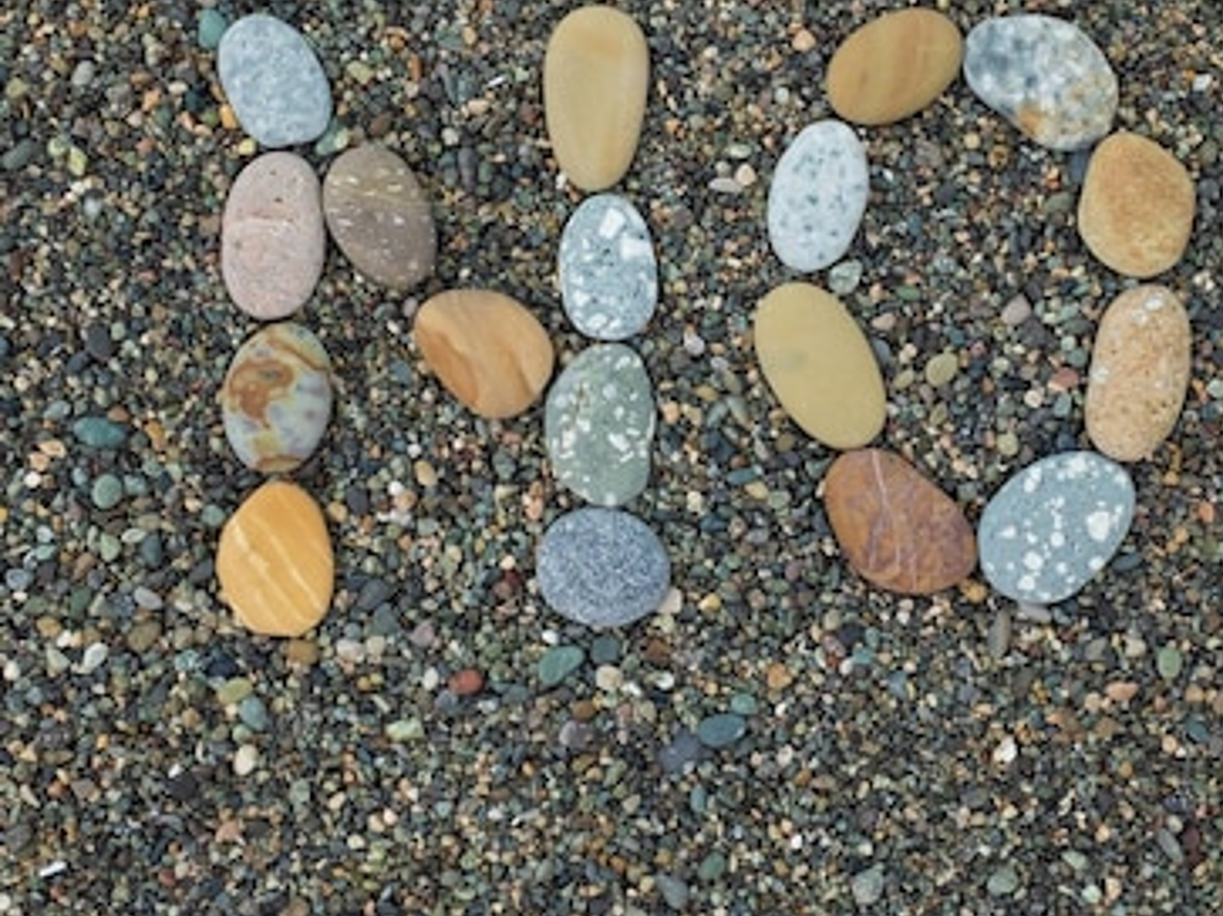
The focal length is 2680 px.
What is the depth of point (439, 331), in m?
0.77
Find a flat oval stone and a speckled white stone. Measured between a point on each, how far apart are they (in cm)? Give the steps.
Flat oval stone: pixel (594, 92), depth ≈ 76.9 cm
Speckled white stone: pixel (817, 197), depth ≈ 76.9 cm
Difference in the image plane ≈ 7.1 cm
Depth difference = 76.9 − 76.9 = 0.0 cm
Distance = √(difference in the image plane² + depth difference²) = √(7.1² + 0.0²) = 7.1 cm
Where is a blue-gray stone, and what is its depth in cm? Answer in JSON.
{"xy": [608, 267], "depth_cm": 76.9}
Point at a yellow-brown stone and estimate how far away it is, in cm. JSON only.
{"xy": [277, 560], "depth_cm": 76.7}
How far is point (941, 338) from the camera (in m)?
0.77
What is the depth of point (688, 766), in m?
0.77
